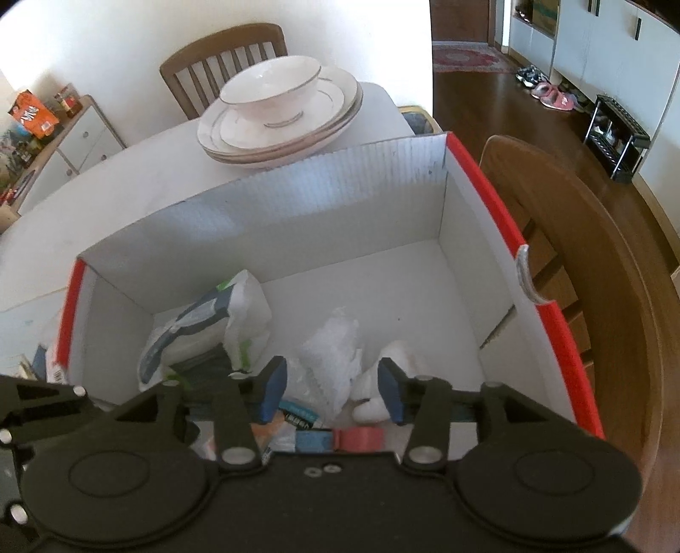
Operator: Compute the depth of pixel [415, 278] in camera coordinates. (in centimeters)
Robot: About 24.4 cm.
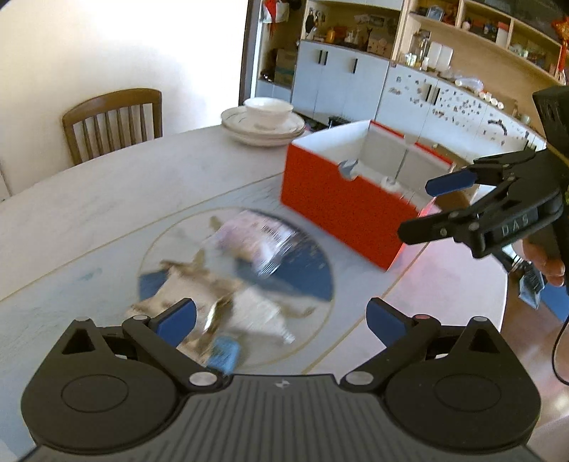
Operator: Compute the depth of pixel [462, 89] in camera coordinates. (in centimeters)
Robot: About 136.0 cm.
